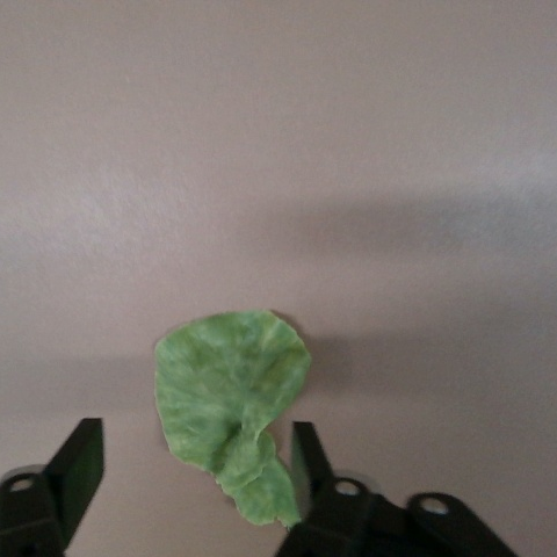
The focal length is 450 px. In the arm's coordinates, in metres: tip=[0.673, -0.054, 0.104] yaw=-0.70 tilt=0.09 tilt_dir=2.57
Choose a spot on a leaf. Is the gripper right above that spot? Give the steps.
Leaf: at (229, 399)
Spot straight below the gripper: (222, 373)
Gap right in the image ≈ 0.004 m
Gap up in the image ≈ -0.017 m
Image right, in the arm's axes = (cos(yaw), sin(yaw)) = (cos(-0.70), sin(-0.70)) = (0.765, -0.644)
Image up, in the arm's axes = (-sin(yaw), cos(yaw)) = (0.644, 0.765)
Move = gap right × image right + gap up × image up = 0.004 × (0.765, -0.644) + (-0.017) × (0.644, 0.765) = (-0.008, -0.016) m
Target = tip + move = (0.673, -0.054) + (-0.008, -0.016) = (0.665, -0.070) m
Length of the move = √((-0.008)² + (-0.016)²) = 0.018 m
Lined up (within 0.02 m)? 0.018 < 0.02, so yes
